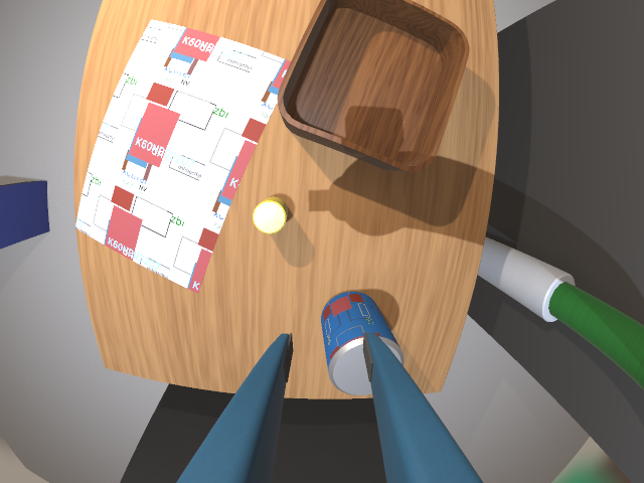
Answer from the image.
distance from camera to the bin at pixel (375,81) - 28.9 cm.
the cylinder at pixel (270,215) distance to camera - 27.7 cm.
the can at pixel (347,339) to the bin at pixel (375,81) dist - 27.5 cm.
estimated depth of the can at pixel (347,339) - 25.2 cm.
